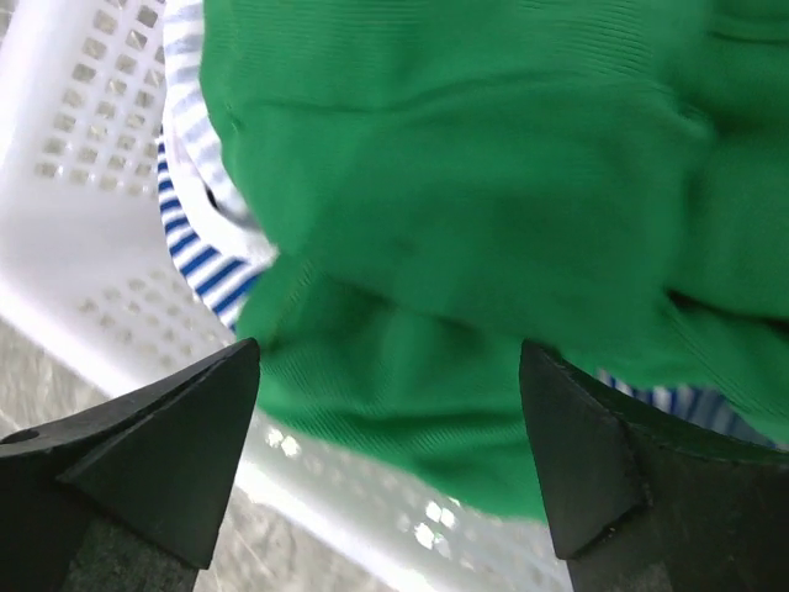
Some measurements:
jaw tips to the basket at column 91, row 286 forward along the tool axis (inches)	1.9
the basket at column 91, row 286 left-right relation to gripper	left
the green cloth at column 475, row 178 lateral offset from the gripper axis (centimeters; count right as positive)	2.5
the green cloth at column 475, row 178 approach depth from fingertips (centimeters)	3.2
